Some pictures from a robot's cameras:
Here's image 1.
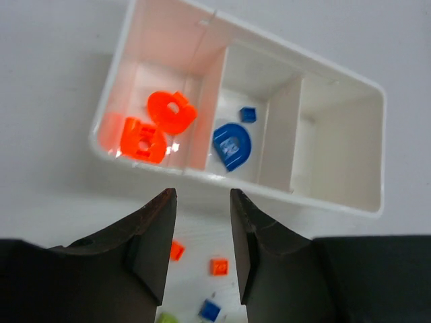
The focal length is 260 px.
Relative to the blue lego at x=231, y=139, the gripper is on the left.
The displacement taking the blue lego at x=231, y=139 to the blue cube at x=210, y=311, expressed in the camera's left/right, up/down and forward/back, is 2.2 cm left, 17.4 cm down and 2.2 cm back.
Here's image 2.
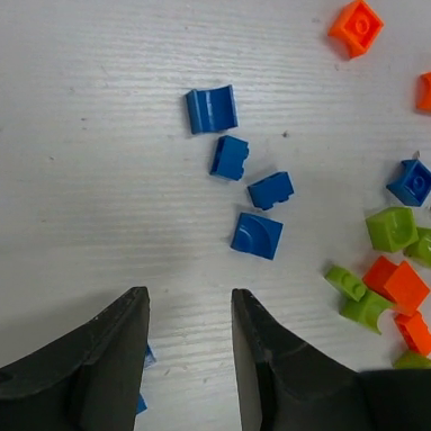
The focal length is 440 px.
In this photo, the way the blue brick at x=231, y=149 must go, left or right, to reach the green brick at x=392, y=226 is right.
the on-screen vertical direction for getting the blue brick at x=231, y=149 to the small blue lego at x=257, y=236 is down
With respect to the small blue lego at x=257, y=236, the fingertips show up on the left side of the frame.
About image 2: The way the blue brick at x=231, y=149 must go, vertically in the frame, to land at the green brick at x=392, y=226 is down.
